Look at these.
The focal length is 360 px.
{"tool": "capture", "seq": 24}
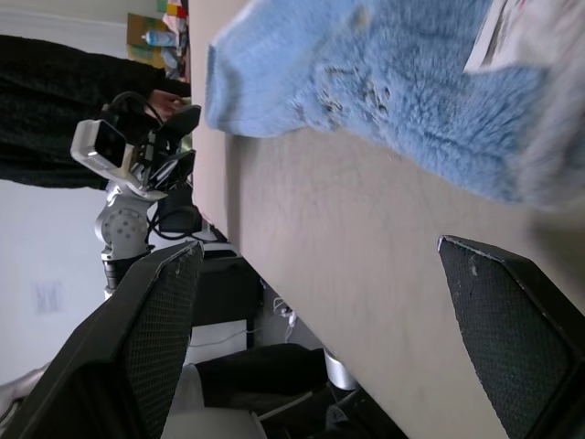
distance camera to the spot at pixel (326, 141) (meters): 0.188
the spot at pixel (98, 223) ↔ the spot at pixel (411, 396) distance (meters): 0.401
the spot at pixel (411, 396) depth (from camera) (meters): 0.140
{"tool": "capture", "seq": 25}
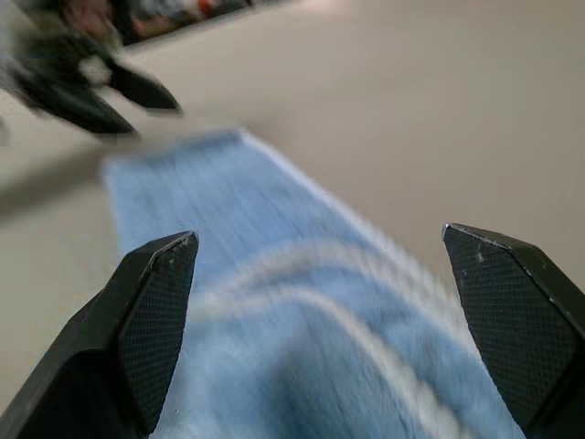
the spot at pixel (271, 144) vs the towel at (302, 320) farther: spot at pixel (271, 144)
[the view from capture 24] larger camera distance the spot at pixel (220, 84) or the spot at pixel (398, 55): spot at pixel (220, 84)
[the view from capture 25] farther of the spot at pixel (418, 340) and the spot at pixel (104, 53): spot at pixel (104, 53)
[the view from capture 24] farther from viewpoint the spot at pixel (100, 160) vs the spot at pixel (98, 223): spot at pixel (98, 223)
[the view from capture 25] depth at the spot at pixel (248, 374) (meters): 0.121
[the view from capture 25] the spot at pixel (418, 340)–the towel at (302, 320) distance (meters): 0.041
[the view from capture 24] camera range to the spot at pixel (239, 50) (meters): 0.278
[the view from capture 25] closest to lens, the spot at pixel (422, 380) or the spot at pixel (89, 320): spot at pixel (89, 320)
